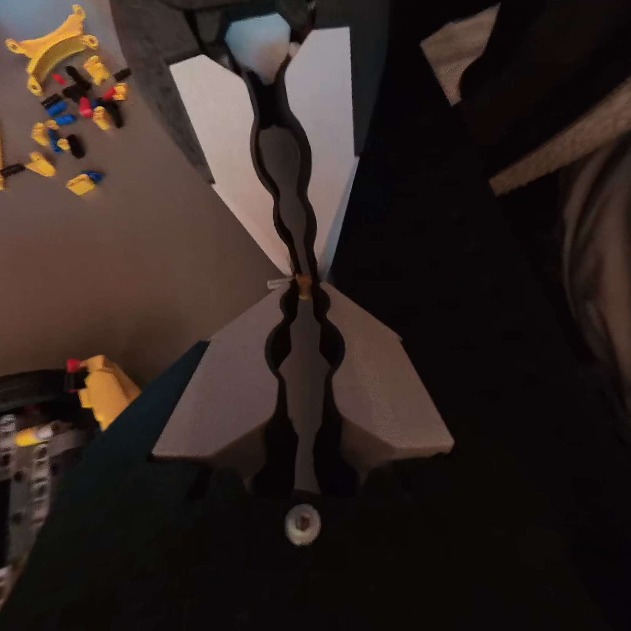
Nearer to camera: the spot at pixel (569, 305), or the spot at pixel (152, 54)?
The spot at pixel (152, 54) is in front.
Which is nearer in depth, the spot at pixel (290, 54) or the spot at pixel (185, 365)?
I'd say the spot at pixel (185, 365).
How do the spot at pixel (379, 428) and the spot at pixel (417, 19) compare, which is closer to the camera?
The spot at pixel (379, 428), by the look of it.
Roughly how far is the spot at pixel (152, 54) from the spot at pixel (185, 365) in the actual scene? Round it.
About 4 inches apart.
